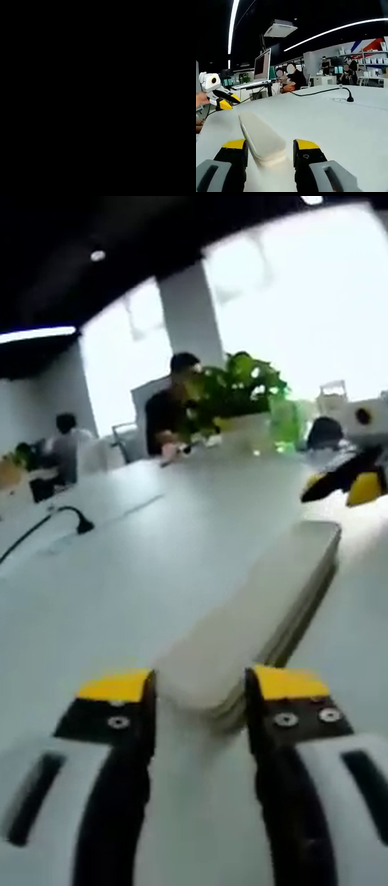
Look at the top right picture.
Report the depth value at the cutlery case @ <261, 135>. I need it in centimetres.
The cutlery case @ <261, 135> sits about 17.2 centimetres away.

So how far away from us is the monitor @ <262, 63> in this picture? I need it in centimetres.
Close to 75.4 centimetres.

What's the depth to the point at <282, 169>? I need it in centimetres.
Somewhere near 12.1 centimetres.

